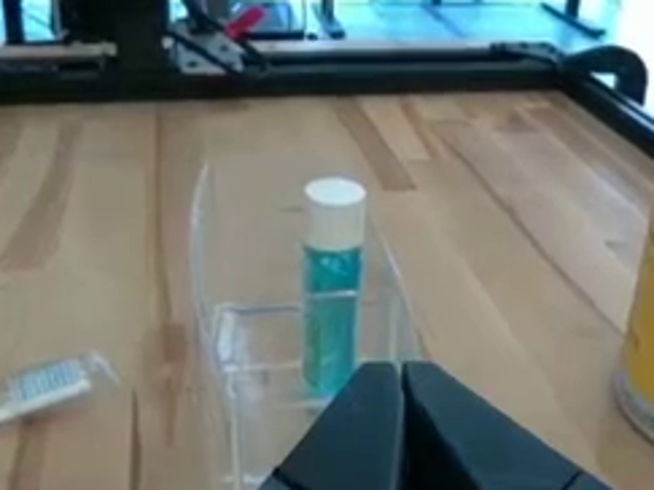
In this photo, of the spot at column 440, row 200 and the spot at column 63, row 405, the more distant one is the spot at column 440, row 200.
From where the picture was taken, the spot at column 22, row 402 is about 344mm away.
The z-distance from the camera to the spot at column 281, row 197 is 548mm.
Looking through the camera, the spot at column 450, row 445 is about 82mm away.
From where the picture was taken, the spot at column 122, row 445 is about 333mm away.
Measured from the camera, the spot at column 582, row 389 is 374mm away.
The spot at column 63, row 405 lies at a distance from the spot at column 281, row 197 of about 229mm.
